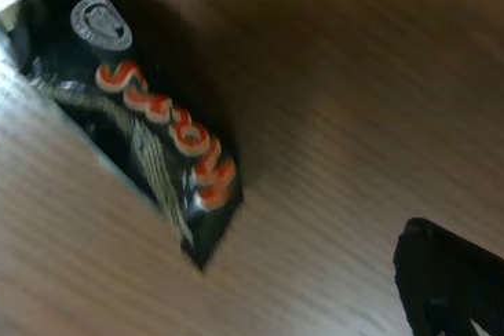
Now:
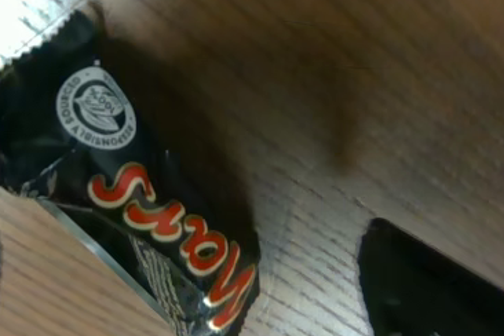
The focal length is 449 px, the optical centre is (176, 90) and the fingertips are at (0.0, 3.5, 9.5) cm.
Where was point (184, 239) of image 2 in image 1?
[172, 123]
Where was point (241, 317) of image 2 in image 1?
[228, 209]
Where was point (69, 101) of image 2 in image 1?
[80, 14]
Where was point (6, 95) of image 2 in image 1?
[32, 12]
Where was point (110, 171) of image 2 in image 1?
[113, 64]
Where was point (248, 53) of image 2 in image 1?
out of view
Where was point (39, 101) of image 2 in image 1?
[56, 19]
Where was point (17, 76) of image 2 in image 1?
out of view
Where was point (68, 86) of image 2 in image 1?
[79, 6]
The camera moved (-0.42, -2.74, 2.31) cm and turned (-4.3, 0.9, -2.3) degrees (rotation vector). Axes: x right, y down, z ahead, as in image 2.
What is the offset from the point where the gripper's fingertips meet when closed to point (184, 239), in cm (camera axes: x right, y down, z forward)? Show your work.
In image 1: (172, 123)
Lens distortion: small
Without the rotation = (172, 123) rotated by (4.3, -0.9, 2.3) degrees = (164, 89)
Disparity in y = 89 - 239 = -150 px
Pixels from centre = 89 - 90 = -1 px
Depth = (focal length · move down - pixels from centre · move ahead) / disparity = (449 · (-2.74) - (-1) · 2.31) / (-150) = (-1230.26 - (-2.31)) / (-150) = -1227.95 / (-150) = 8.2 cm
Right of the camera = (x - centre x) · depth / focal length = (184 - 176) · 8.2 / 449 = 0.1 cm
Down from the camera = (y - centre y) · depth / focal length = (239 - 90) · 8.2 / 449 = 2.7 cm
Offset = (right, down, depth) - fingertips = (0.1, 2.7, 8.2) - (0.0, 3.5, 9.5) = (0.1, -0.8, -1.3) cm
Between the fingers? maybe
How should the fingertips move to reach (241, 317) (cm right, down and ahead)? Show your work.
In image 1: (228, 209)
Lens distortion: small
Without the rotation = (228, 209) rotated by (4.3, -0.9, 2.3) degrees = (216, 175)
Disparity in y = 175 - 317 = -142 px
Pixels from centre = 175 - 90 = 85 px
Depth = (focal length · move down - pixels from centre · move ahead) / disparity = (449 · (-2.74) - 85 · 2.31) / (-142) = (-1230.26 - 196.35) / (-142) = -1426.61 / (-142) = 10.0 cm
Right of the camera = (x - centre x) · depth / focal length = (241 - 176) · 10.0 / 449 = 1.4 cm
Down from the camera = (y - centre y) · depth / focal length = (317 - 90) · 10.0 / 449 = 5.1 cm
Offset = (right, down, depth) - fingertips = (1.4, 5.1, 10.0) - (0.0, 3.5, 9.5) = (1.4, 1.6, 0.5) cm
Between the fingers? maybe
